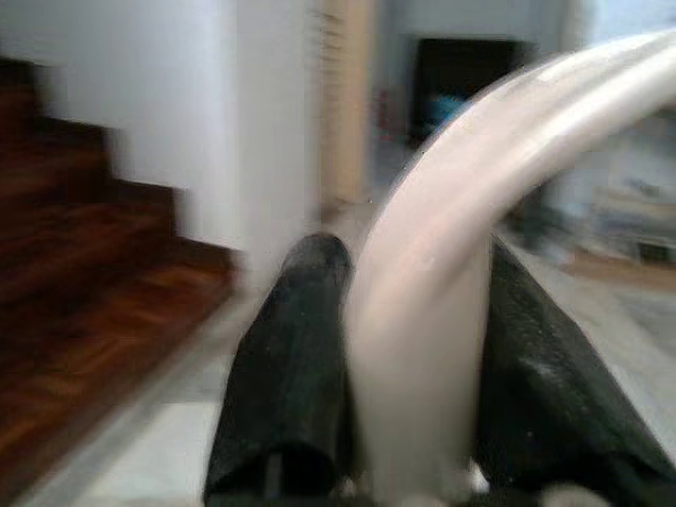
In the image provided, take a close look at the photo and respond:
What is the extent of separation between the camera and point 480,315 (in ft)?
0.198

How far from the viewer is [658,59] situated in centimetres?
7.6

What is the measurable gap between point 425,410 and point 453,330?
0.48 inches

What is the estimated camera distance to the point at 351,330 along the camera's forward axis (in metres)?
0.062

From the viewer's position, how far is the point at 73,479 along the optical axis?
2.648 ft

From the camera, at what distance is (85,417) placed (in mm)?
802

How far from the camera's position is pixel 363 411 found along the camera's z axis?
0.062 m

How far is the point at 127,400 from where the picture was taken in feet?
2.853

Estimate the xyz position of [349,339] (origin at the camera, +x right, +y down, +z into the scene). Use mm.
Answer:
(2, 13, 62)

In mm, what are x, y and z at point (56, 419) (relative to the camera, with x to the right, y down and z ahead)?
(-509, 312, 775)

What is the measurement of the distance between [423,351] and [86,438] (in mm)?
964

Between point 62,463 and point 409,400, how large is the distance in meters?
0.969

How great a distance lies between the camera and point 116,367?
2.787ft

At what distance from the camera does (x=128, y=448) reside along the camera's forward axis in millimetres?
882

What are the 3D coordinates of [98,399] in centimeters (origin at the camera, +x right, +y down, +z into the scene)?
(-45.5, 28.9, 81.4)

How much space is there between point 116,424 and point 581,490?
97.2cm

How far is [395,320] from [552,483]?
39mm
